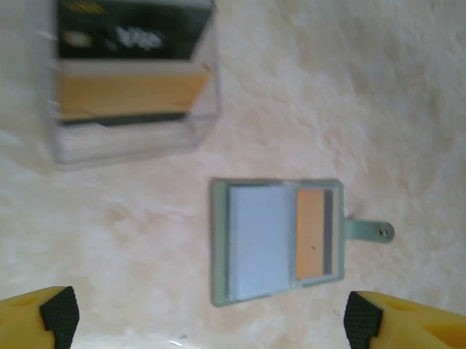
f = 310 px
The picture puts the dark strip @ [328, 232] at a depth of 0.317 m.
The distance separating the card holder @ [277, 240] from the fingertips is 0.198 m.
Lining my fingers up with the dark strip @ [328, 232] takes a sideways move of 0.121 m right.
